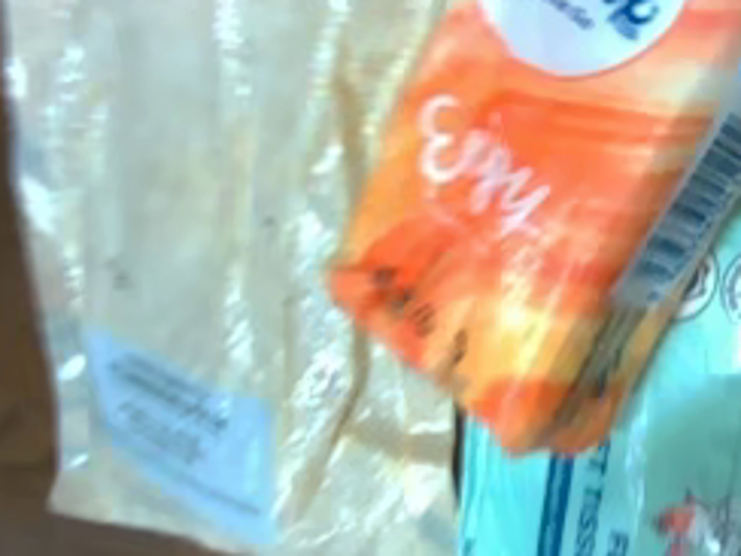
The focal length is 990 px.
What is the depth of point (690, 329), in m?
0.16
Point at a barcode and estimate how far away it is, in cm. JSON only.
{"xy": [721, 177], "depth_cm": 13.4}
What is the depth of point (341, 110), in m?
0.18
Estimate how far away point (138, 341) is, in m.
0.23
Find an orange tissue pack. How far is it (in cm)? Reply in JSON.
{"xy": [627, 56], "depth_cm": 13.1}
